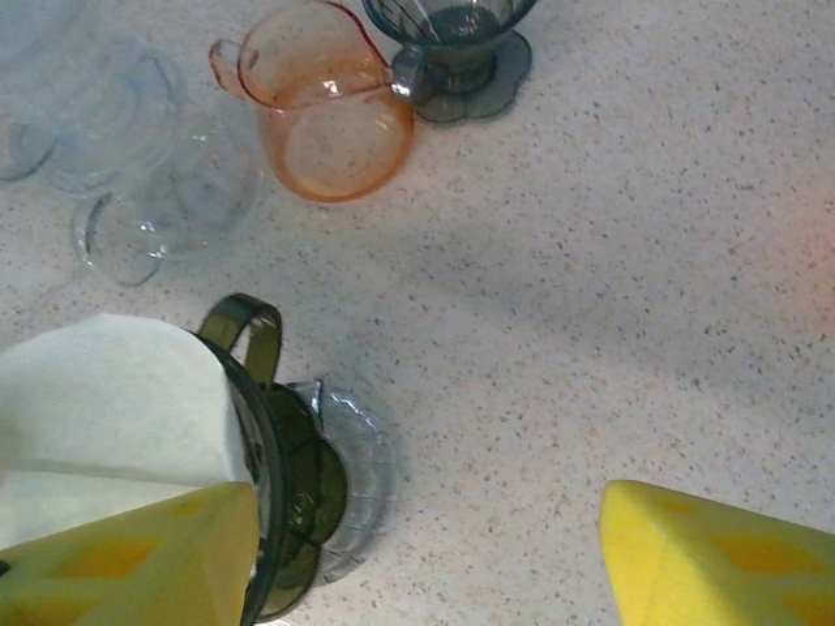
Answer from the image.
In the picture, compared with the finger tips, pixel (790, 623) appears lower.
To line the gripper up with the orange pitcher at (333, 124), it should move 2.6 in to the left and 1.4 in up.
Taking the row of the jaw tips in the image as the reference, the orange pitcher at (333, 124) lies above it.
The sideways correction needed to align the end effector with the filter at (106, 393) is 3.6 in to the left.
